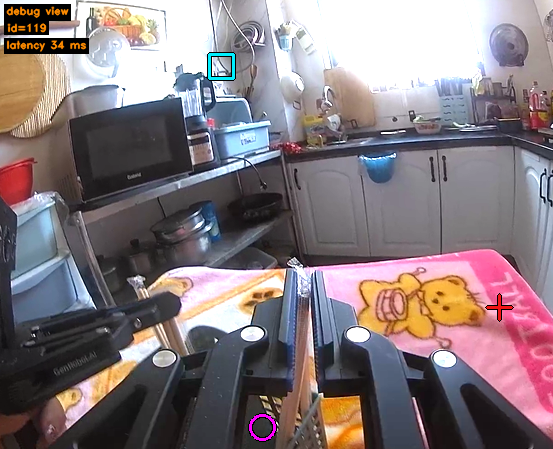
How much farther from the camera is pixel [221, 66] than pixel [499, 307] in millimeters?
Looks like 1311 mm.

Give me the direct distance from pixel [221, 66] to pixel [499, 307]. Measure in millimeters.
About 1898 mm.

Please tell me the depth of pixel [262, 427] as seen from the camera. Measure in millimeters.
I'd say 208 mm.

